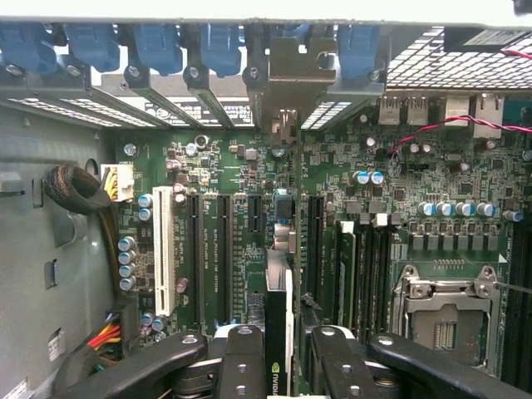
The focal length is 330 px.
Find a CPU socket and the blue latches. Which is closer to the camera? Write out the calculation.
CPU socket: at (445, 320), depth ≈ 23.0 cm
Blue latches: at (158, 41), depth ≈ 9.4 cm
Comparison: 9.4 < 23.0
Answer: blue latches
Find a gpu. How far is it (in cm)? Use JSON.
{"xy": [278, 328], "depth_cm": 12.1}
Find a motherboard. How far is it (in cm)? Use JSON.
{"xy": [233, 166], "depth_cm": 22.2}
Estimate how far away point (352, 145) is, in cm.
22.1
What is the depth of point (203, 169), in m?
0.222
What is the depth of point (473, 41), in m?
0.085
